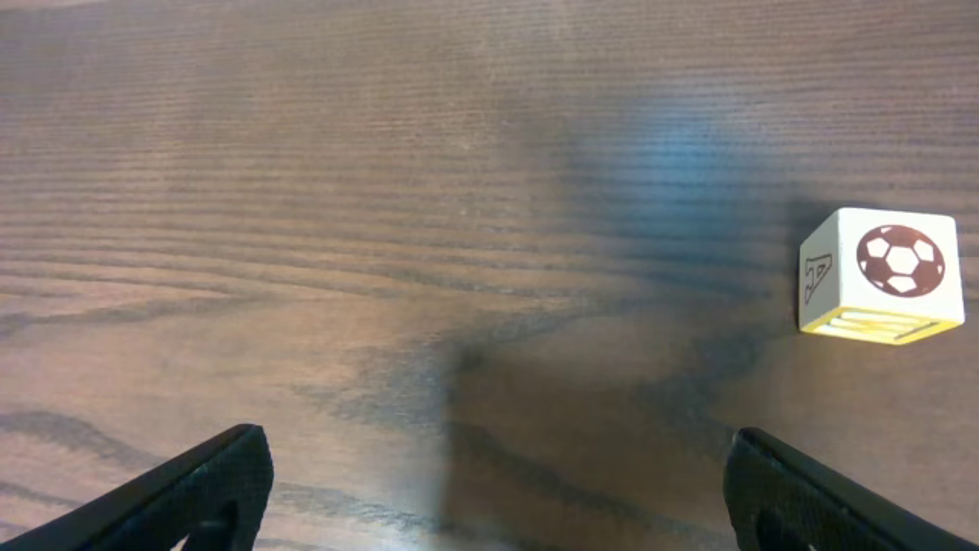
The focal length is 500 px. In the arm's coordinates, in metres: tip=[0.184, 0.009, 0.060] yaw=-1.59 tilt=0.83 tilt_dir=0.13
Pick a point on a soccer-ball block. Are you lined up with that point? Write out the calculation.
Soccer-ball block: at (878, 257)
Going straight down, the gripper lands at: (525, 458)
Gap right in the picture ≈ 0.102 m
Gap up in the picture ≈ 0.052 m
Picture right, in the arm's axes = (cos(yaw), sin(yaw)) = (cos(-1.59), sin(-1.59)) = (-0.019, -1.000)
Picture up, in the arm's axes = (-sin(yaw), cos(yaw)) = (1.000, -0.019)
Move = gap right × picture right + gap up × picture up = 0.102 × (-0.019, -1.000) + 0.052 × (1.000, -0.019) = (0.050, -0.103) m
New position = tip + move = (0.184, 0.009) + (0.050, -0.103) = (0.234, -0.094) m
Length of the move = √(0.050² + (-0.103)²) = 0.114 m
Lined up (within 0.02 m)? 0.114 ≥ 0.02, so no
